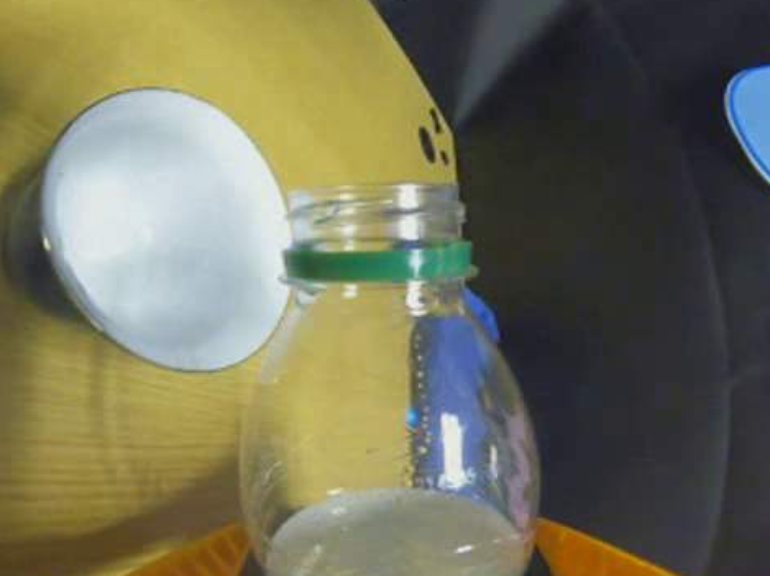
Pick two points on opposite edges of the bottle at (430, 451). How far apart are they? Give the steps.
Real size ≈ 5.7 cm
Opposite edges: (242, 451), (536, 451)
Apparent size = 536 − 242 = 294 px
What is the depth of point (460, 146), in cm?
50.4
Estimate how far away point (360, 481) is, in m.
0.092
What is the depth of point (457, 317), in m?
0.096
